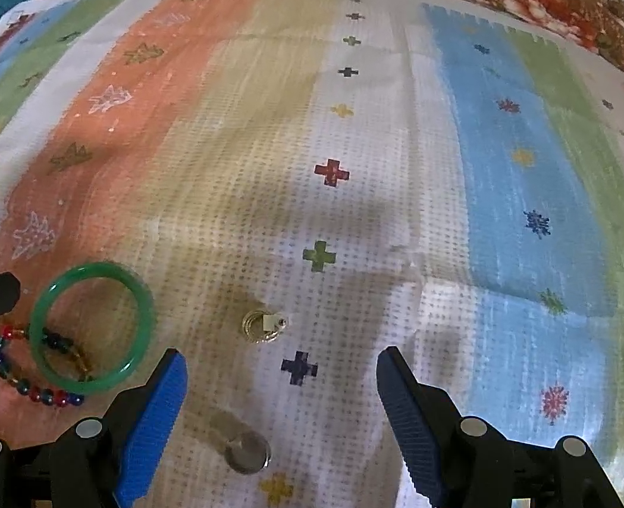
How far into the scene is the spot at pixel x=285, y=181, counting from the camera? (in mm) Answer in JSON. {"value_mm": 211}
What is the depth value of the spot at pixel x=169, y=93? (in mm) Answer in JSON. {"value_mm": 254}
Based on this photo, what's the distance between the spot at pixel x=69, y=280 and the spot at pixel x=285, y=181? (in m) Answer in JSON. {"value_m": 0.141}
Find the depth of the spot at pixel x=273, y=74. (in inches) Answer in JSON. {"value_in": 10.4}
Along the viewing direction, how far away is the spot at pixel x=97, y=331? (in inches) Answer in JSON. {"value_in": 6.6}
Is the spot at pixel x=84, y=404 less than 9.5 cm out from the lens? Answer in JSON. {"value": false}
